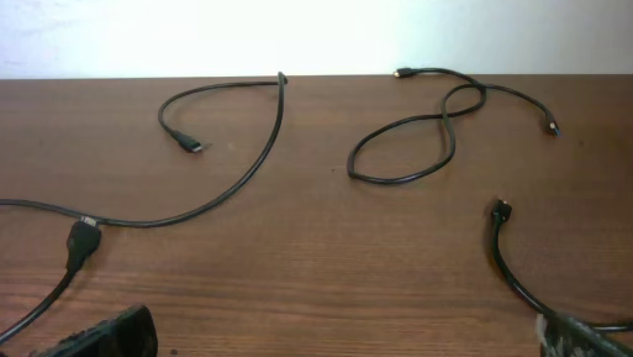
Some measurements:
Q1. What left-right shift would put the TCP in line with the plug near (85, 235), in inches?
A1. Probably 8.8 inches left.

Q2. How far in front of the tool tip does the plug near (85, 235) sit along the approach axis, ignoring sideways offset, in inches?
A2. 8.2 inches more.

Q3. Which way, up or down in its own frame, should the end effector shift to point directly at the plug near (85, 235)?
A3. Go down.

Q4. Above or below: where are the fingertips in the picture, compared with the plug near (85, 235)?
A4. In the picture, the fingertips are below the plug near (85, 235).

